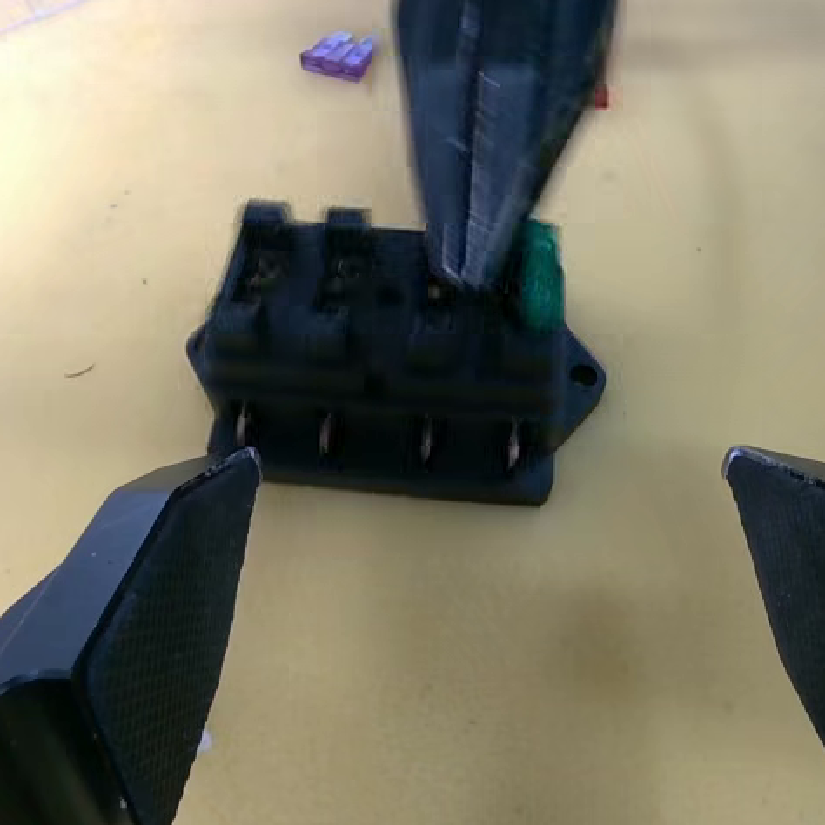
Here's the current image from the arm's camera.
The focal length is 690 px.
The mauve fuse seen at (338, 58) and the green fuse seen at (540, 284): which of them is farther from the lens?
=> mauve fuse
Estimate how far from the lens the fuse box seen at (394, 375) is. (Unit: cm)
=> 11.4
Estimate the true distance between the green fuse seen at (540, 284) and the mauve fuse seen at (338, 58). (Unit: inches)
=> 4.9
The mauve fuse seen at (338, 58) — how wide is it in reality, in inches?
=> 0.7
